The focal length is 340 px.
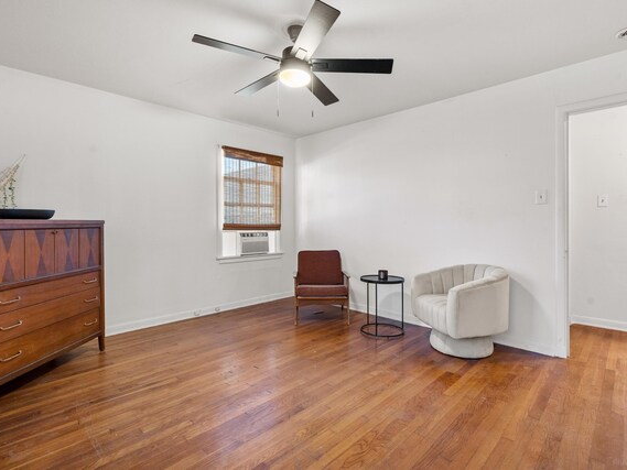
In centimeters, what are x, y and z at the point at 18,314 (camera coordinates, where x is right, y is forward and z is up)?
(-203, 241, -55)

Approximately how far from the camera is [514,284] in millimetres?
3220

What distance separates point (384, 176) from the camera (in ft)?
14.3

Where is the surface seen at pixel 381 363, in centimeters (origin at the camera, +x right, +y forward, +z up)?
(59, 287, -111)

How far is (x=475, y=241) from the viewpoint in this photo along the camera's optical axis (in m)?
3.51

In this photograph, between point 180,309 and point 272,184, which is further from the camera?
point 272,184

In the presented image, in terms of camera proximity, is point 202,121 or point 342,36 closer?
point 342,36

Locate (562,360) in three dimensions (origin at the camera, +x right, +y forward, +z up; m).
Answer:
(2.19, 2.87, -1.11)

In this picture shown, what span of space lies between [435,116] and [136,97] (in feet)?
11.1

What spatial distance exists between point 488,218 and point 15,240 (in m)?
3.99

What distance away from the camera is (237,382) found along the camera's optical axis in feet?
8.49

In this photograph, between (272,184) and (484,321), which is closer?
(484,321)

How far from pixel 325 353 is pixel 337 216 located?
2328 mm

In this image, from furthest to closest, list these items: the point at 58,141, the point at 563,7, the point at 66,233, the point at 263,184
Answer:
the point at 263,184
the point at 58,141
the point at 66,233
the point at 563,7

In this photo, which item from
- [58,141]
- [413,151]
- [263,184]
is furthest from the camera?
[263,184]

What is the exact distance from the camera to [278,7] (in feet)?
7.23

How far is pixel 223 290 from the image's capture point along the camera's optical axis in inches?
186

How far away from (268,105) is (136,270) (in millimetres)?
2455

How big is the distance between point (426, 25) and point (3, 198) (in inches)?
150

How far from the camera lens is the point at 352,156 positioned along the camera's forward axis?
475cm

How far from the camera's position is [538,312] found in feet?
10.1

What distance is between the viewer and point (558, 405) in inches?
84.7

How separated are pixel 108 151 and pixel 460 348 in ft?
13.4
